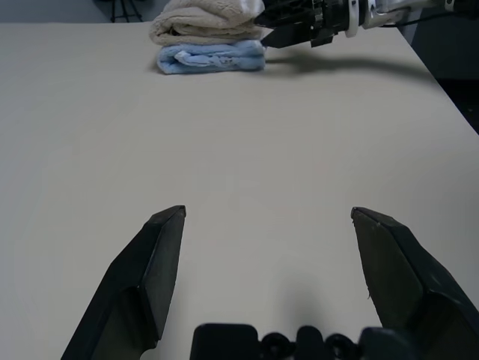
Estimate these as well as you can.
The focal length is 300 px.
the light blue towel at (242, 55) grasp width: 4.0 cm
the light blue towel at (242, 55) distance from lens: 47.6 cm
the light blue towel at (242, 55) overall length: 17.7 cm
